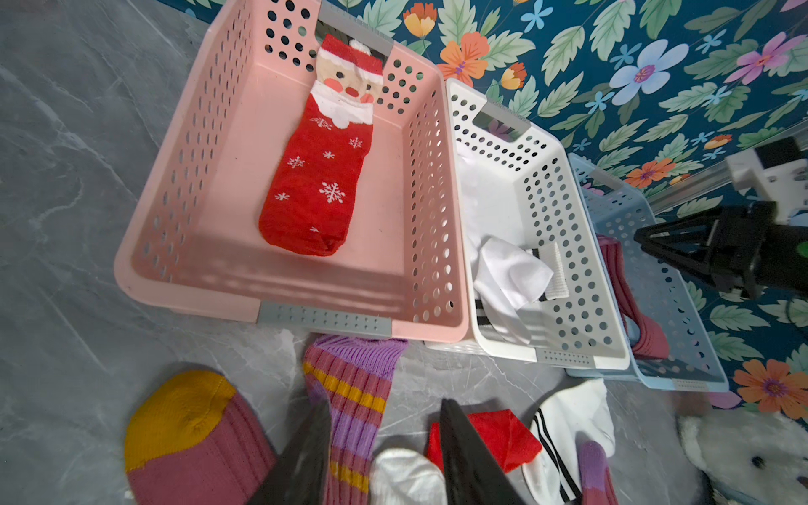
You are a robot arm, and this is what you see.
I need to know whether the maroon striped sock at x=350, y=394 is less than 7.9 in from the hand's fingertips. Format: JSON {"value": true}
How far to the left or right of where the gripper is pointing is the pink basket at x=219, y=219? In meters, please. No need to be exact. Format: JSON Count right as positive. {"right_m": -0.14}
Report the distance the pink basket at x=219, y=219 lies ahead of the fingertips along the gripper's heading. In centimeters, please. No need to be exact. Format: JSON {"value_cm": 16}
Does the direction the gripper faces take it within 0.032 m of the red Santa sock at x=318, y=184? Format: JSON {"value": false}
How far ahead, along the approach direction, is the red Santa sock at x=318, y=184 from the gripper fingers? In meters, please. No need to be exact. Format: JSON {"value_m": 0.21}
